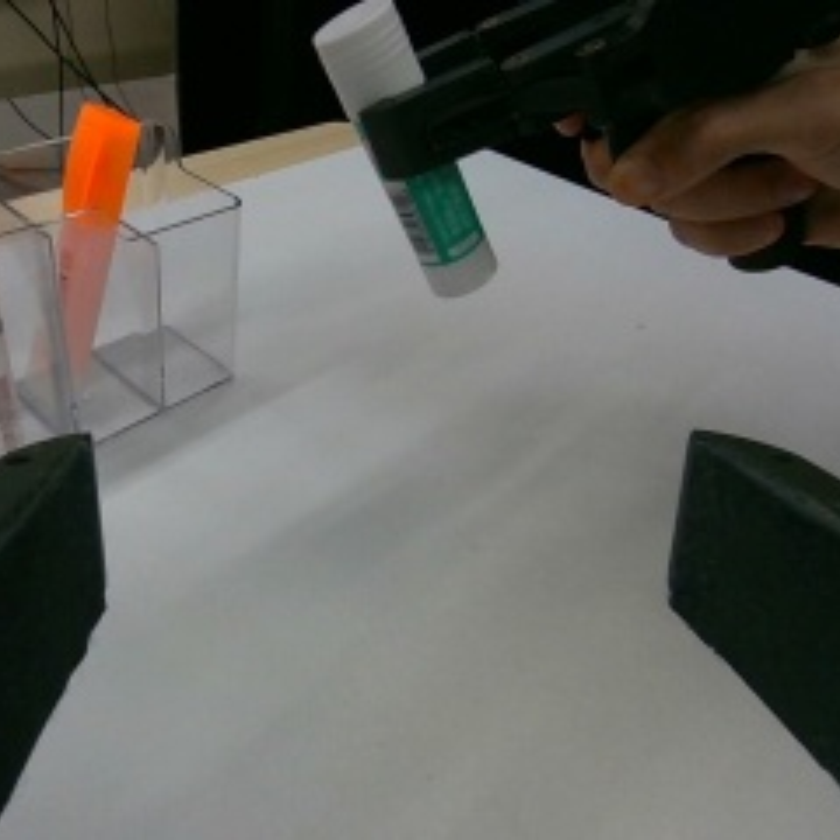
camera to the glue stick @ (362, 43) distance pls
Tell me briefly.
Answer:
The glue stick @ (362, 43) sits about 21 centimetres away.
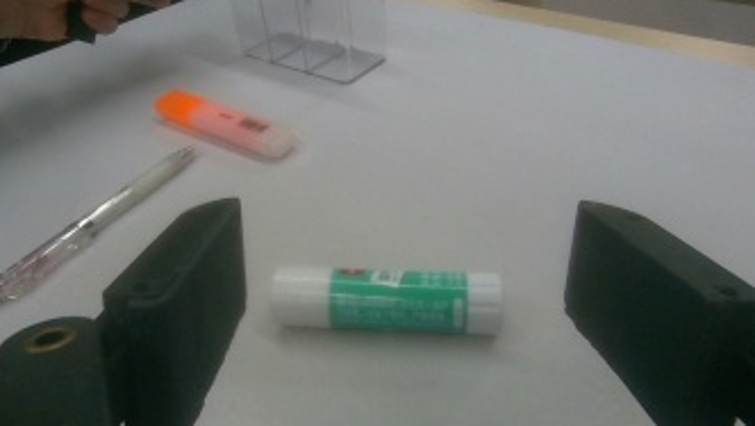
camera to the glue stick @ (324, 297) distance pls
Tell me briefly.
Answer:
The glue stick @ (324, 297) sits about 20 centimetres away.
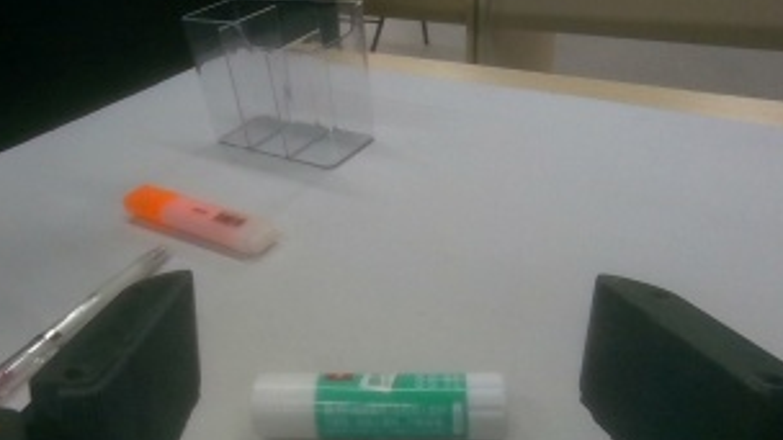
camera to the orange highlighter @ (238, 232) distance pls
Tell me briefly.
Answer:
The orange highlighter @ (238, 232) sits about 33 centimetres away.
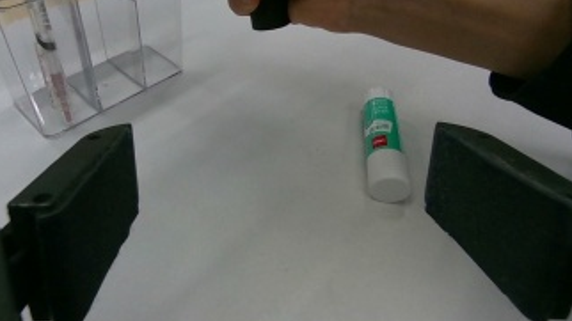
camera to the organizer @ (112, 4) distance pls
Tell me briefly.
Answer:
The organizer @ (112, 4) sits about 25 centimetres away.
